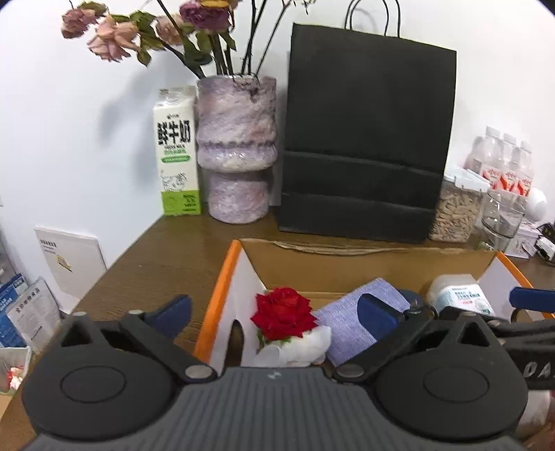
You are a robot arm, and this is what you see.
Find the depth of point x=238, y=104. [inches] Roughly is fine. It's 13 inches away.
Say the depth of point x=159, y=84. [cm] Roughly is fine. About 44 centimetres.
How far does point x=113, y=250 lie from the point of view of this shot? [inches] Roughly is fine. Point x=113, y=250 sits about 26 inches away.
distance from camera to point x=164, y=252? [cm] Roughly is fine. About 35 centimetres.
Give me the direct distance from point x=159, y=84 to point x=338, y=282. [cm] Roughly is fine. Looks like 50 centimetres.
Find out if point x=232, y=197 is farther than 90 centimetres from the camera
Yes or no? No.
